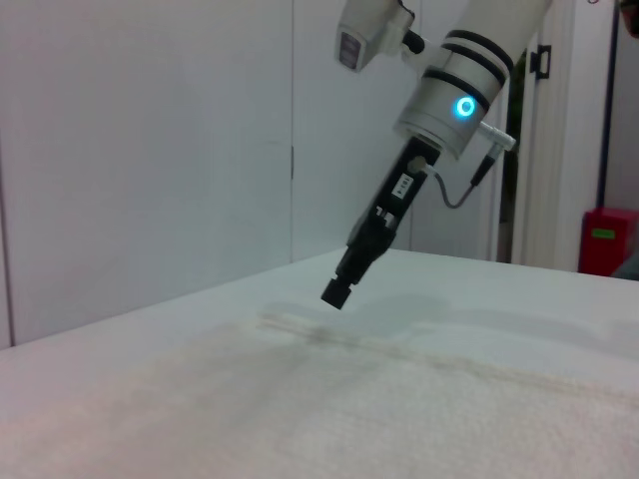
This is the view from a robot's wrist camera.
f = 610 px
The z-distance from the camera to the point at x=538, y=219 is 255.2 cm.
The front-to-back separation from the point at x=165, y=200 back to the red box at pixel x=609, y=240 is 210.3 cm.
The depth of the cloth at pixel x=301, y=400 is 44.4 cm.
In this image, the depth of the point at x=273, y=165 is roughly 82.5 cm.
